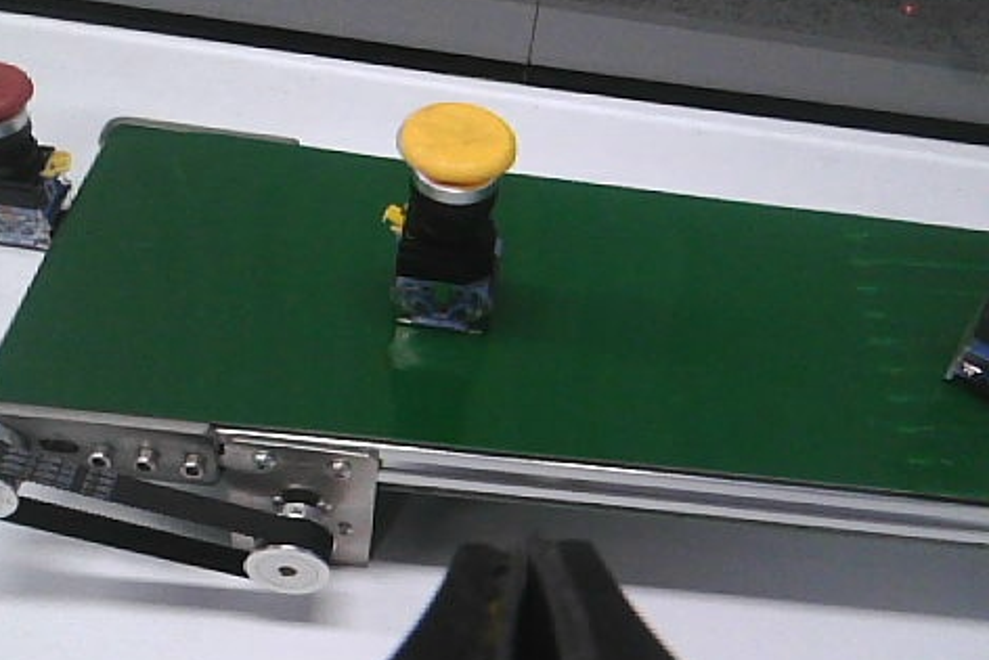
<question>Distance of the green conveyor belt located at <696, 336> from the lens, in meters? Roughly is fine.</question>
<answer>0.38 meters</answer>
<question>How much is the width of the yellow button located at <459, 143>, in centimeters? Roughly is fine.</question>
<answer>4 centimeters</answer>
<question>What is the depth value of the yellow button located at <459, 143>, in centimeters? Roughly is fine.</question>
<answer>33 centimeters</answer>
